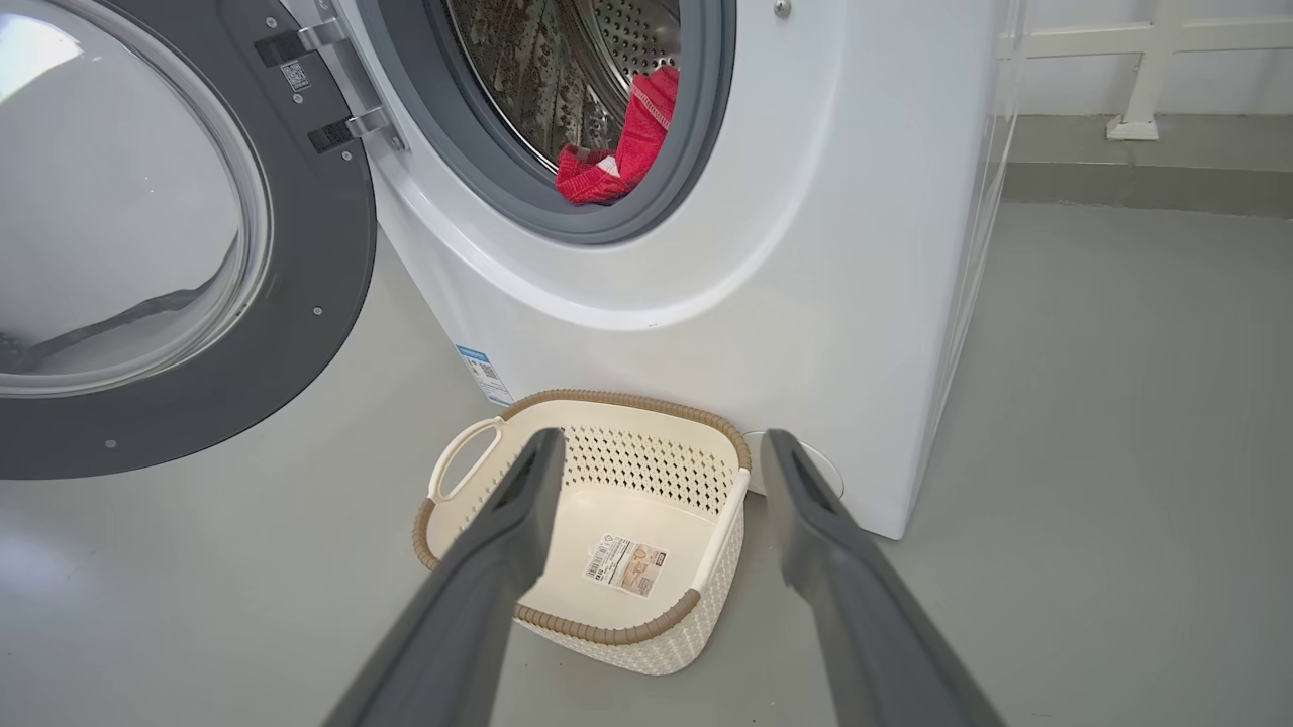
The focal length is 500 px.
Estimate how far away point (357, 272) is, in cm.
49.1
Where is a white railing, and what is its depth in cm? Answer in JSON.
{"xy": [1169, 36], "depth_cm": 66.9}
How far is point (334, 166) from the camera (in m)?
0.444
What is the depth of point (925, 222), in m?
0.254
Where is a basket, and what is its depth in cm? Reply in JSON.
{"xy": [626, 597], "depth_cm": 47.7}
